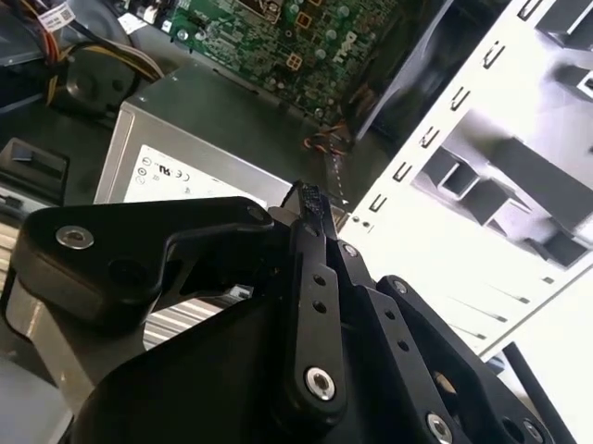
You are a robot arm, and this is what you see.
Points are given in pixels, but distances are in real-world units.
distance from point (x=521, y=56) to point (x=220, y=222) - 342 millimeters.
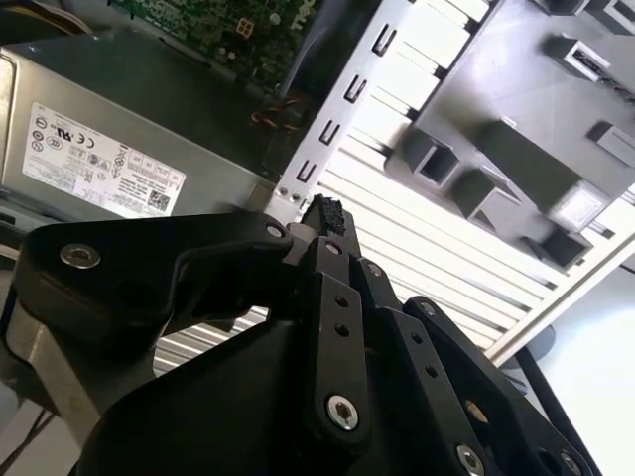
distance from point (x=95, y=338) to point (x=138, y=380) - 10 millimeters.
